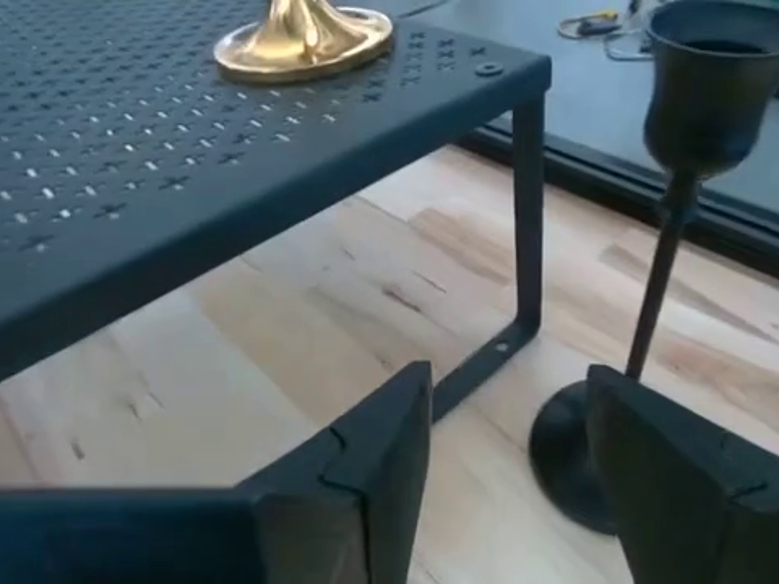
1. If the black holder at (706, 33) must leave the photo by the nearest side, which way does it travel, left or right?
Right.
2. If arms enter from the left and right edges of the photo and the nearer arm always does the grasp, should the left arm take the black holder at (706, 33)?
No.
